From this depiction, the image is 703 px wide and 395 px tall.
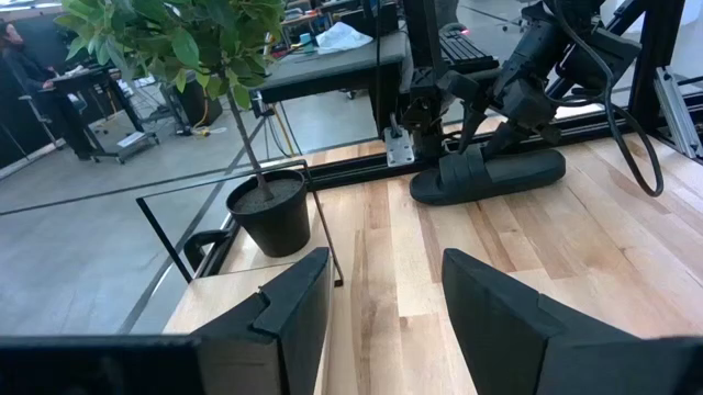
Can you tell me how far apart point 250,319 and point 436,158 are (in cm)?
61.6

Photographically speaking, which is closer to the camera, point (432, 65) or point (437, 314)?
point (437, 314)

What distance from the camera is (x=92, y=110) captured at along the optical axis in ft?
13.058

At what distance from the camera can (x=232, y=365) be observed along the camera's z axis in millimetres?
42

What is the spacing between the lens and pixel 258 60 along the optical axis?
0.416m

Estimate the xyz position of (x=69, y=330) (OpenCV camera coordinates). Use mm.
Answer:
(-1457, 665, 1800)

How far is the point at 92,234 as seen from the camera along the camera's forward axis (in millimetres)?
2635

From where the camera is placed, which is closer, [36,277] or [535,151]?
[535,151]

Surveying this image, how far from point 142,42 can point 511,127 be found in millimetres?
472

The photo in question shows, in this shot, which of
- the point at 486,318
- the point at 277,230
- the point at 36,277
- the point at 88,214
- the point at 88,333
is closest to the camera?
the point at 486,318

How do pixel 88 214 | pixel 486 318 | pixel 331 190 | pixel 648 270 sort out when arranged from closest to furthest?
1. pixel 486 318
2. pixel 648 270
3. pixel 331 190
4. pixel 88 214

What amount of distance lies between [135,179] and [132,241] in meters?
1.194

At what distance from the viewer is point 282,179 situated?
1.845 ft

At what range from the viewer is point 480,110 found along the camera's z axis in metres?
0.497

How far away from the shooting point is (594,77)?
1.445 ft

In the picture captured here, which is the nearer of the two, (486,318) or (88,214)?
(486,318)

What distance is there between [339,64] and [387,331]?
76.1cm

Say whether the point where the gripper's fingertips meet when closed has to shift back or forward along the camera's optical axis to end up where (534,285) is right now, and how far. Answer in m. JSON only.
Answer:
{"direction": "forward", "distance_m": 0.287}

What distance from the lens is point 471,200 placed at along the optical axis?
0.553 metres

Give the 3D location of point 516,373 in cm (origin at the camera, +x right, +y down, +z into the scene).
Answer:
(3.1, 3.3, 6.7)

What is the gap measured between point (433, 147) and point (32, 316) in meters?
2.458

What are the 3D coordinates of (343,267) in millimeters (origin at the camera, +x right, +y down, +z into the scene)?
(-16, 92, 495)

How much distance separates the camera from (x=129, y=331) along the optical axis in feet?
5.626

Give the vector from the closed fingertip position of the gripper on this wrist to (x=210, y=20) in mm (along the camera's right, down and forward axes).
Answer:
(-158, -204, 252)

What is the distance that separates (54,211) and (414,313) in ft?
12.738

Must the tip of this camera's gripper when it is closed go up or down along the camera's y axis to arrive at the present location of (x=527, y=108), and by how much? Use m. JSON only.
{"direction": "up", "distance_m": 0.134}

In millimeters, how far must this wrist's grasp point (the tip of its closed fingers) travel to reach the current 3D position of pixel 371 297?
341
